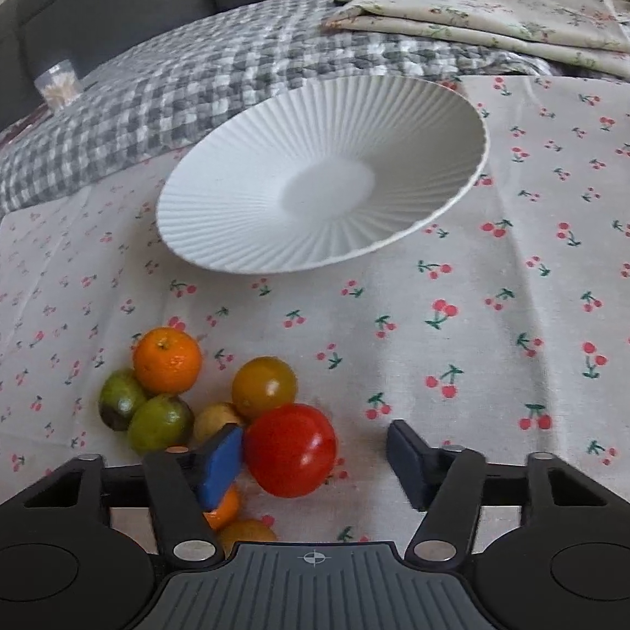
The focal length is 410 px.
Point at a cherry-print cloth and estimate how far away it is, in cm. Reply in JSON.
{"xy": [576, 313], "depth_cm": 16.9}
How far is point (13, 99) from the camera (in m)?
0.792
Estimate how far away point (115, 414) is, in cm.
19.3
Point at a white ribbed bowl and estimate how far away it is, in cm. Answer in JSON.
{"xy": [329, 171], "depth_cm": 27.7}
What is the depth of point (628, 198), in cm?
18.9
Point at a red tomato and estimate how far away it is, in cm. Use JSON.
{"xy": [288, 445], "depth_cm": 14.9}
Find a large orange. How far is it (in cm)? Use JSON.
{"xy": [166, 358], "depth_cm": 19.6}
